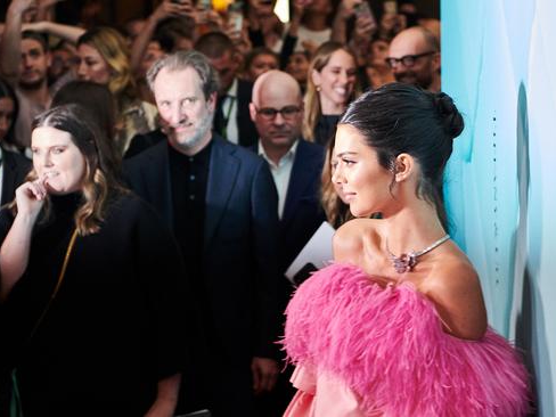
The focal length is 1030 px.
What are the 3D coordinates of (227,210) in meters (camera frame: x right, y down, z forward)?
(-0.22, 0.01, 4.49)

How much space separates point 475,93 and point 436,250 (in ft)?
2.73

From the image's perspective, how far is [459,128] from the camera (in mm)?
2317

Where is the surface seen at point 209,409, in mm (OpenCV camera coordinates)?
(-303, 884, 4540)

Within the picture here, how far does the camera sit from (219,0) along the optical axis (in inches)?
192

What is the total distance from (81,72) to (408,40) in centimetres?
150

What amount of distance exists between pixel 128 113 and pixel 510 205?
253cm

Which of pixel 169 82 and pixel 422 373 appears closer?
pixel 422 373

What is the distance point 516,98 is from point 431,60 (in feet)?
7.38

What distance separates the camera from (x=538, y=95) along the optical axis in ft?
7.19

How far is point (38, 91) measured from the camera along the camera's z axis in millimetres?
4679

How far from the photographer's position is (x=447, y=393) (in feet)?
7.05

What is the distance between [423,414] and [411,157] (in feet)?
1.84

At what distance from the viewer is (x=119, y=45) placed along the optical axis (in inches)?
187

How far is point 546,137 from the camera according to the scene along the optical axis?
2.14 metres

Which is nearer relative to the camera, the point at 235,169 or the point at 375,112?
the point at 375,112

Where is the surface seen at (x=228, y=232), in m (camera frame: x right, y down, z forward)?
(-0.22, 0.11, 4.50)

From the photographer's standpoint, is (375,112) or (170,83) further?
(170,83)

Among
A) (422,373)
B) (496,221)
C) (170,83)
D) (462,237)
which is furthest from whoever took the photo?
(170,83)

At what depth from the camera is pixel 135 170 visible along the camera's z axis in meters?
4.52

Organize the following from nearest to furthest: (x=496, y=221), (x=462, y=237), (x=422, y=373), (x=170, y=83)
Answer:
(x=422, y=373) → (x=496, y=221) → (x=462, y=237) → (x=170, y=83)

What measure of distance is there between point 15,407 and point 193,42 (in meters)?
1.81

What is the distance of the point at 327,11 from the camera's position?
4.86 metres
